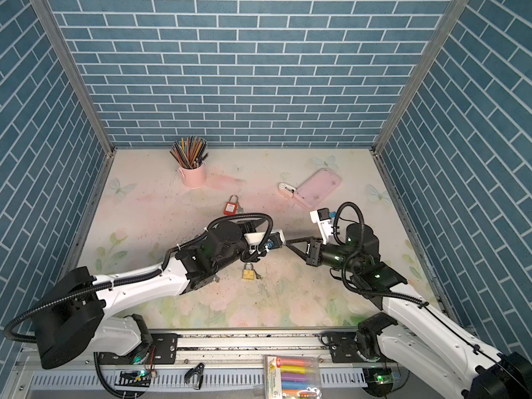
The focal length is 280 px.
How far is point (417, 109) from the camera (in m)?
1.02
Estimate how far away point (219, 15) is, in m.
0.85
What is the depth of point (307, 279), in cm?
87.8
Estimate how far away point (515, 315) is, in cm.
66.4
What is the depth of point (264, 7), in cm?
83.1
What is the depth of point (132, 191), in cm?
109.1
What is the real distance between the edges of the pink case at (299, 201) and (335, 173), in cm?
20.6
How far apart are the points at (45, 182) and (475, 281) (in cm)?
126.4
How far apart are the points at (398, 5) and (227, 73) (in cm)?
55.5
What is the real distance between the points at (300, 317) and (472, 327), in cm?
47.7
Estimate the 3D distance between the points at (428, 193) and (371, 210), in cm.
18.8
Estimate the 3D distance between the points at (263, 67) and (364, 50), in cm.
33.6
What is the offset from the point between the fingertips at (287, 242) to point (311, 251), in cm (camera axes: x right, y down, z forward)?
5.1, 0.9, -5.6
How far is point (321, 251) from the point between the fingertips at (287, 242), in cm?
10.3
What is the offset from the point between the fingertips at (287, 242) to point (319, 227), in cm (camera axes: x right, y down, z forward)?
7.1, -5.3, -5.5
